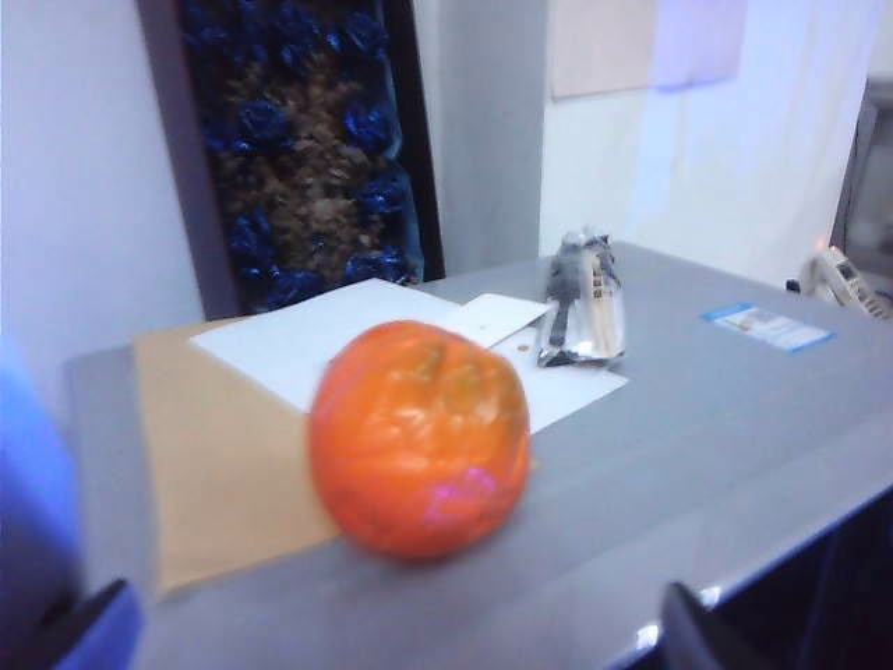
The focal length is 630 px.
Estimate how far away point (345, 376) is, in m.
0.201
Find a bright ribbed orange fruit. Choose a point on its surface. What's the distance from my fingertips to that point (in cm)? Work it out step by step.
Where the fingertips would meet: at (396, 590), depth ≈ 9.5 cm
Bright ribbed orange fruit: at (420, 425), depth ≈ 18.2 cm
Forward = object depth − fingertip depth = 18.2 − 9.5 = 8.7 cm
Right of the fingertips ≈ -0.2 cm
Down from the fingertips ≈ -1.2 cm
Distance = √(forward² + right² + down²) = √(8.7² + (-0.2)² + (-1.2)²) = 8.8 cm
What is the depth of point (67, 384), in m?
0.337
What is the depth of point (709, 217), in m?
0.818
